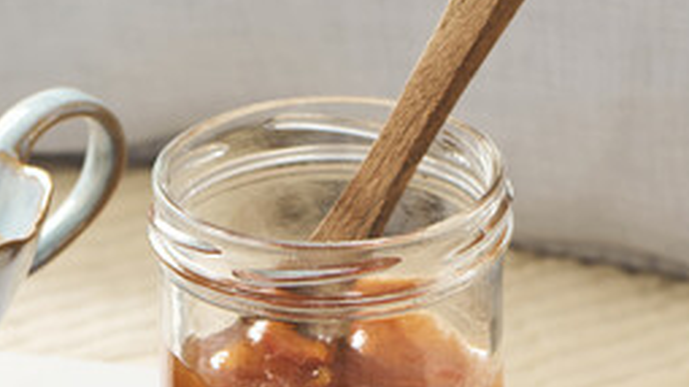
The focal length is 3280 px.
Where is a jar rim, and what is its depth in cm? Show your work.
Pixel: (333, 255)
Endpoints: (155, 204), (509, 207)
Size in the image = √((509 − 155)² + (207 − 204)²) = 354 px
Actual size ≈ 7.4 cm
Distance = focal length × actual size ÷ size in the image = 3280 × 7.4 ÷ 354 = 68.6 cm
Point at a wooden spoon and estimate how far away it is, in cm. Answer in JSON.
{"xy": [452, 55], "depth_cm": 68.2}
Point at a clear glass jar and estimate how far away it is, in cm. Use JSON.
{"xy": [330, 336], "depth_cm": 68.6}
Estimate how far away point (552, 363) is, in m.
0.809
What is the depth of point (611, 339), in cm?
82.0
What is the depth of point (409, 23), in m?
0.840
